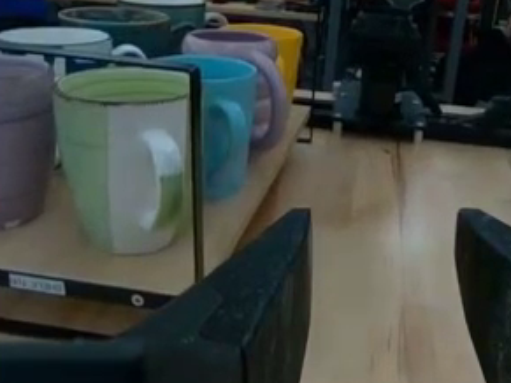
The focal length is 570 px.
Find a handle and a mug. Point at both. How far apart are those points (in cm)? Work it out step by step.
Handle: at (160, 215), depth ≈ 33.3 cm
Mug: at (122, 109), depth ≈ 30.8 cm
Offset across the image ≈ 6.2 cm
Depth offset = 33.3 - 30.8 = 2.5 cm
Straight-line distance = √(offset across the image² + depth offset²) = √(6.2² + 2.5²) = 6.7 cm
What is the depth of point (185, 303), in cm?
6.8
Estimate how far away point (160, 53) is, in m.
0.523
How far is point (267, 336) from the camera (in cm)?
6.6
